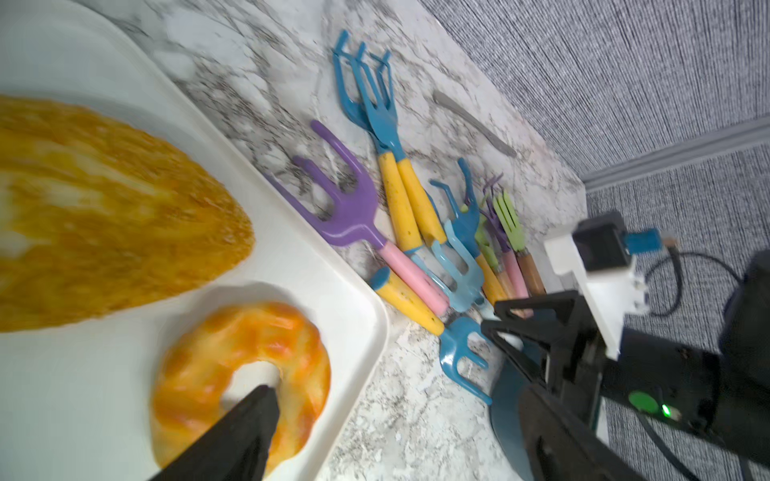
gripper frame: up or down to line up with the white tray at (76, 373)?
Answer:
down
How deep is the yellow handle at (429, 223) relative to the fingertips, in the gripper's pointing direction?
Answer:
22.0 cm
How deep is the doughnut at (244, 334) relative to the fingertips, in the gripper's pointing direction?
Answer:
6.4 cm
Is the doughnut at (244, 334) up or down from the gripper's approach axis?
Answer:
down
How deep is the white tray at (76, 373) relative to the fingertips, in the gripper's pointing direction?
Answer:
3.3 cm
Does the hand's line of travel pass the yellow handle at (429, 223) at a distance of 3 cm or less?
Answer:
no
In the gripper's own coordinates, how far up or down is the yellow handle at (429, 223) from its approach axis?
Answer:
down: 2.9 cm
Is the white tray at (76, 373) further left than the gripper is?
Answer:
yes
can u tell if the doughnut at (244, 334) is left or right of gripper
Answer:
left
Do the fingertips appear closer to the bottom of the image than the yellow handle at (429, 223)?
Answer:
yes
